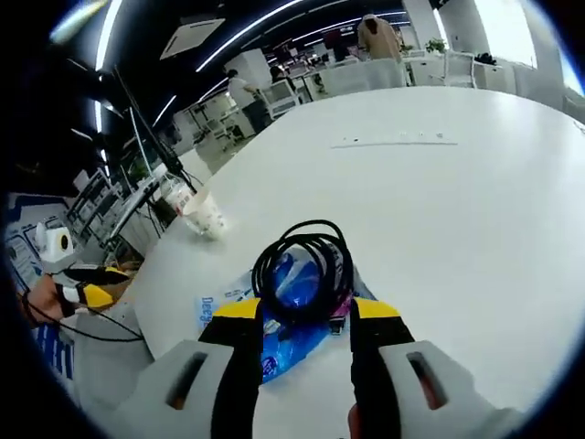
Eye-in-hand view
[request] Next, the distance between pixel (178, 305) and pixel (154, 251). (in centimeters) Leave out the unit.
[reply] 29.3
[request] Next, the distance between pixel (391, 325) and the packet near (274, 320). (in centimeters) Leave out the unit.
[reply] 13.6
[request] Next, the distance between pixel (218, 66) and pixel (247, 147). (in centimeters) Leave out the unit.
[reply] 480.1
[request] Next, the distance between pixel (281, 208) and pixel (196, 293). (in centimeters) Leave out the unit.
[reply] 20.9
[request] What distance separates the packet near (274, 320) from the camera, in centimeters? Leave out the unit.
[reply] 17.2
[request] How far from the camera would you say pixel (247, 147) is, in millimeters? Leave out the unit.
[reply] 739
